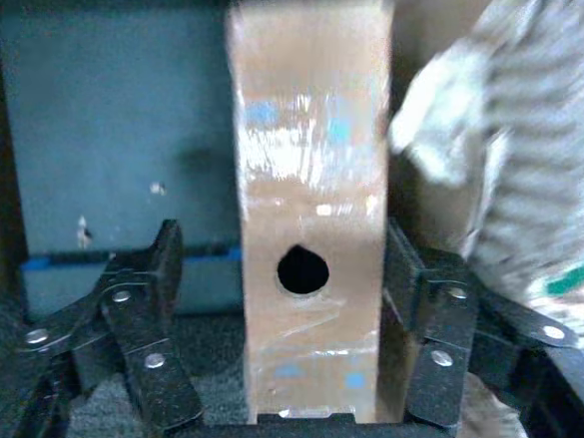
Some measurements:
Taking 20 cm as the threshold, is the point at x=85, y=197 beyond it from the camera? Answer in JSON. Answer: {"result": true}
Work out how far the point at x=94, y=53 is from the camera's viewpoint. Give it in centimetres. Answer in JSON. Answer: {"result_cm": 29.9}
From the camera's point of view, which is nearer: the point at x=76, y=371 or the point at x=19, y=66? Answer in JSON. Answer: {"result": "point at x=76, y=371"}
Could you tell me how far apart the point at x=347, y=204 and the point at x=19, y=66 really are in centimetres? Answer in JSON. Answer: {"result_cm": 27.9}
